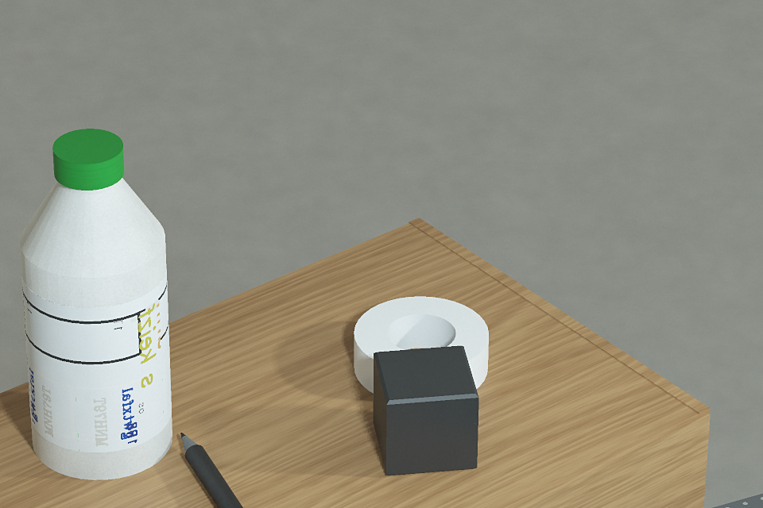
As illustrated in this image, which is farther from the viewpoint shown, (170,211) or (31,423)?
(170,211)

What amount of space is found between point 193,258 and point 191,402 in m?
2.35

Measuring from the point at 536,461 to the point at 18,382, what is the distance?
2217mm

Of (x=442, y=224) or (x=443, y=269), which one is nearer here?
(x=443, y=269)

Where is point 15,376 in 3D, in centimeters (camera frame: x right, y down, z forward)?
(-40.7, 13.7, 363.2)

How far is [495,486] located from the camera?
144.1 cm

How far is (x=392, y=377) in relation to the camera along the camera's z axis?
144.0cm

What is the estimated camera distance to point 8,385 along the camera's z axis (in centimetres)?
361.7

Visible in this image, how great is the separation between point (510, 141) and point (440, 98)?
0.14m

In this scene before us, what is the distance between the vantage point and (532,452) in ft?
4.80

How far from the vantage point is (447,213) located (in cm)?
392.9

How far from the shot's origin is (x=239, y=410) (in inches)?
58.64

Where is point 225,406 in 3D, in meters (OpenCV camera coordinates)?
(-0.071, 0.070, 1.492)

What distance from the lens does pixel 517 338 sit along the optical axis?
5.055 feet

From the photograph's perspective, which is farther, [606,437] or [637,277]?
[637,277]

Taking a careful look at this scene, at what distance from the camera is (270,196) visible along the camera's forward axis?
3.96m

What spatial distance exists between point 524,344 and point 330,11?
2856mm

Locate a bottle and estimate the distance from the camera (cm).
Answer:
(96, 317), 139.8 cm
